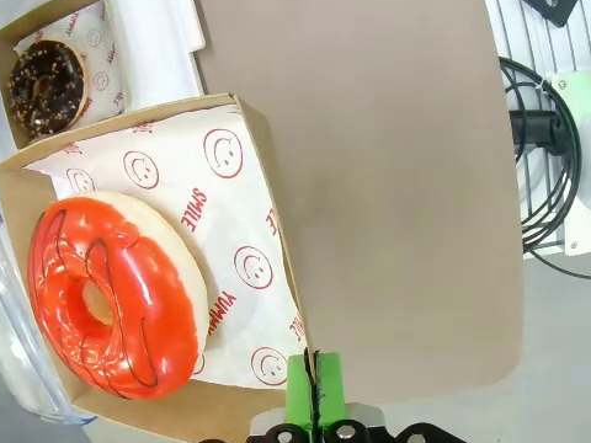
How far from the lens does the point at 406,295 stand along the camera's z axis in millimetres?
432

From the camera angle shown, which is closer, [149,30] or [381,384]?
[149,30]

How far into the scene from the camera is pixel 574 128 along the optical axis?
45.0 cm

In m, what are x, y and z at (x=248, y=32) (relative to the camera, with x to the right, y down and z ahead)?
(-0.039, -0.163, 0.361)

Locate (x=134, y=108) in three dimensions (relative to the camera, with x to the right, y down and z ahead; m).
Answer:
(-0.138, -0.100, 0.364)

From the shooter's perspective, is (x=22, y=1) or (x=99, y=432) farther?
(x=99, y=432)

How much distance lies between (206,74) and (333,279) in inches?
8.77

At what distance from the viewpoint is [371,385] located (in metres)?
0.461

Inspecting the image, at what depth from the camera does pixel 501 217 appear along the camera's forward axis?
0.404 m

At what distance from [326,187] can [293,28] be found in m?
0.144

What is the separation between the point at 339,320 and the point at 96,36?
35.5 cm

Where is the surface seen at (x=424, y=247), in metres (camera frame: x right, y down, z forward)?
(0.124, 0.024, 0.418)

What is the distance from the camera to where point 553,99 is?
0.460 metres

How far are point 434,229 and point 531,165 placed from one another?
0.588 feet

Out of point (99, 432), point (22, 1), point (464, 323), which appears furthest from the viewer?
point (99, 432)

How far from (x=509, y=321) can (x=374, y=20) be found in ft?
1.082

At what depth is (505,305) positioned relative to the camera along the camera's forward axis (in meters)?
0.429

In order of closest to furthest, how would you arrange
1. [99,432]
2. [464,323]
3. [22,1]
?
1. [22,1]
2. [464,323]
3. [99,432]

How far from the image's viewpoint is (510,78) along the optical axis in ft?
1.581

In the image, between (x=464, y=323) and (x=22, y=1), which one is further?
(x=464, y=323)

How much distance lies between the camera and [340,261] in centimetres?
42.0

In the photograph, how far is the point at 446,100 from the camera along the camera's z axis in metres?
0.377

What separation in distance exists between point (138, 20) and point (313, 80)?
16.1 cm
